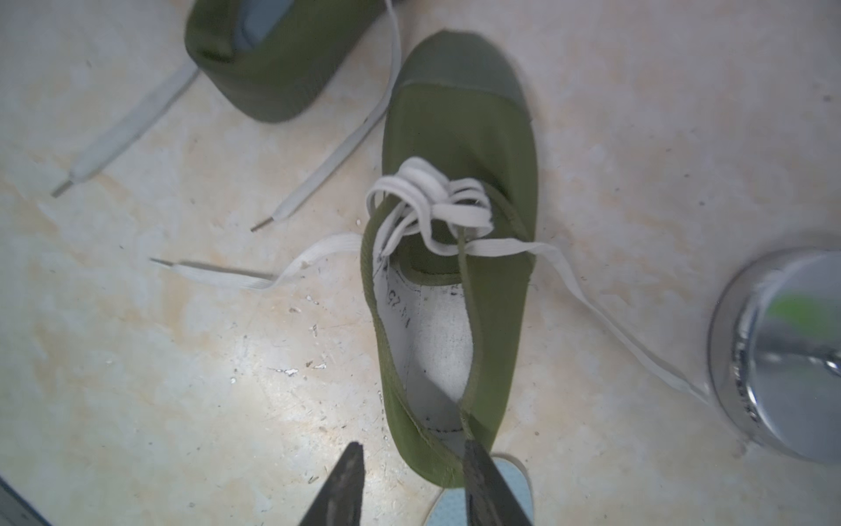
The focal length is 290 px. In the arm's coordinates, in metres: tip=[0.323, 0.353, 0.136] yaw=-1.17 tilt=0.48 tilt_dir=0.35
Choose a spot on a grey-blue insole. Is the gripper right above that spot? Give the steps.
Grey-blue insole: pixel (246, 31)
Going straight down, the gripper lands at: (413, 354)
Gap right in the image: about -0.097 m
Gap up in the image: about 0.181 m
Image right, in the arm's axes = (cos(yaw), sin(yaw)) = (cos(-1.17), sin(-1.17)) = (0.390, -0.921)
Image up, in the arm's axes = (-sin(yaw), cos(yaw)) = (0.921, 0.390)
Move = gap right * image right + gap up * image up = -0.097 * (0.390, -0.921) + 0.181 * (0.921, 0.390) = (0.129, 0.160) m
Target = tip + move = (0.323, 0.353) + (0.129, 0.160) = (0.452, 0.513) m
Length of the move = sqrt(0.129^2 + 0.160^2) = 0.206 m
Lined up (within 0.02 m)? 0.206 >= 0.02, so no
